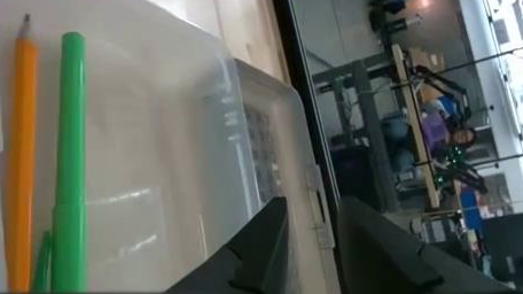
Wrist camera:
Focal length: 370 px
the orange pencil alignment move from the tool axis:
left by 108 millimeters and up by 9 millimeters
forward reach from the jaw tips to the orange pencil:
31 millimeters
